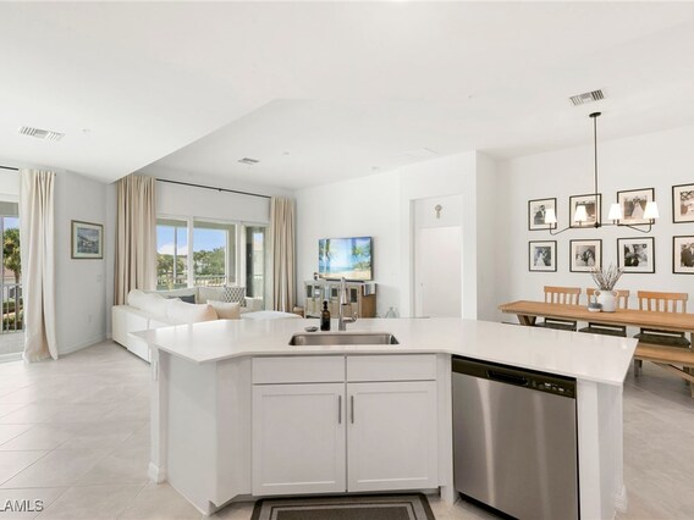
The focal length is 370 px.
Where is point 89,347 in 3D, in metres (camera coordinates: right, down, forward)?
(-3.73, 1.27, 5.35)

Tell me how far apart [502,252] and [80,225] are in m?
6.31

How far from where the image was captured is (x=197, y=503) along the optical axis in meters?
1.90

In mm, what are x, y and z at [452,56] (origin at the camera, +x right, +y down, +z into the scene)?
(619, -1189, 2138)

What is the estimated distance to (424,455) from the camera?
189 centimetres

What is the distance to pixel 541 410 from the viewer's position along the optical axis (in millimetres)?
1589

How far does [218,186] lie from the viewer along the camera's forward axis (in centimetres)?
708

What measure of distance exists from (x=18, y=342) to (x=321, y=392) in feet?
19.9

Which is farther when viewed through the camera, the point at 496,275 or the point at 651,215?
the point at 496,275

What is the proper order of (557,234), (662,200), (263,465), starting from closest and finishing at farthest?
(263,465), (662,200), (557,234)

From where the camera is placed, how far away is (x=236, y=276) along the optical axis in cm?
750

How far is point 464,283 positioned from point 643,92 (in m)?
2.96

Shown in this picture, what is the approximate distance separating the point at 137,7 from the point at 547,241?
17.8 feet

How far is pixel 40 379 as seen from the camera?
398 centimetres

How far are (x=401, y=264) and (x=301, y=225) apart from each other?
9.46 feet

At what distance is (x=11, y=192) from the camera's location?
4.66 meters

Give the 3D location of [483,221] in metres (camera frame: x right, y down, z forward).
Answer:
(2.00, -0.56, 5.35)

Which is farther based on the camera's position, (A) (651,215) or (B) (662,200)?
(B) (662,200)

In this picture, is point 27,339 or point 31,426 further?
point 27,339

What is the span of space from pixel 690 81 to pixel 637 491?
3357mm

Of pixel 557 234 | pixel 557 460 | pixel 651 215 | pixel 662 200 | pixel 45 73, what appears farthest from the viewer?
pixel 557 234

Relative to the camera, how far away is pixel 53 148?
4043 millimetres

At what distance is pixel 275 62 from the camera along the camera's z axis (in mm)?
2220
